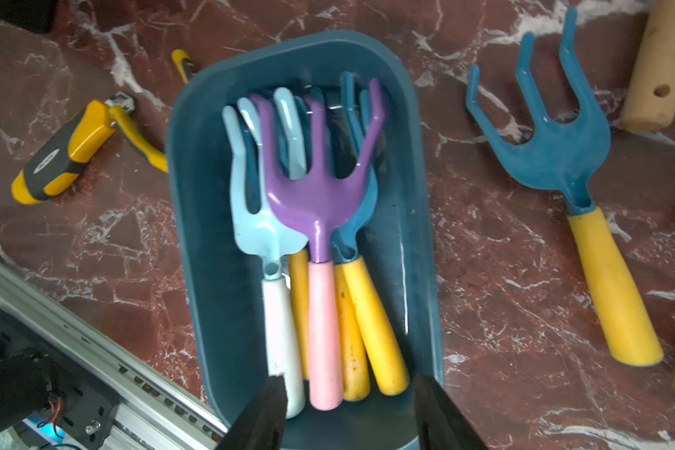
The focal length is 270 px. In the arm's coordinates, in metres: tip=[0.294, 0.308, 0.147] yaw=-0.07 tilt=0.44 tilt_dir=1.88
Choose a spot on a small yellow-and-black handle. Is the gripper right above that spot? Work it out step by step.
Small yellow-and-black handle: at (55, 167)
Spot straight below the gripper: (374, 300)
Offset right in the image ≈ -0.310 m
Offset up in the image ≈ 0.103 m
Image right, in the arm's axes = (cos(yaw), sin(yaw)) = (cos(-0.07), sin(-0.07)) = (0.998, -0.070)
Image up, in the arm's axes = (-sin(yaw), cos(yaw)) = (0.070, 0.998)
Move = offset right · image right + offset up · image up = -0.310 · (0.998, -0.070) + 0.103 · (0.070, 0.998) = (-0.302, 0.124) m
New position = tip + move = (0.294, 0.308) + (-0.302, 0.124) = (-0.008, 0.432) m
Length of the move = √((-0.302)² + 0.124²) = 0.326 m
Lined up (within 0.02 m)? 0.326 ≥ 0.02, so no
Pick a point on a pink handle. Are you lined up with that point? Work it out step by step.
Pink handle: at (324, 350)
Spot straight below the gripper: (374, 300)
Offset right in the image ≈ -0.035 m
Offset up in the image ≈ -0.032 m
Image right, in the arm's axes = (cos(yaw), sin(yaw)) = (cos(-0.07), sin(-0.07)) = (0.998, -0.070)
Image up, in the arm's axes = (-sin(yaw), cos(yaw)) = (0.070, 0.998)
Move = offset right · image right + offset up · image up = -0.035 · (0.998, -0.070) + (-0.032) · (0.070, 0.998) = (-0.037, -0.029) m
New position = tip + move = (0.294, 0.308) + (-0.037, -0.029) = (0.257, 0.279) m
Length of the move = √((-0.037)² + (-0.029)²) = 0.047 m
Lined up (within 0.02 m)? 0.047 ≥ 0.02, so no
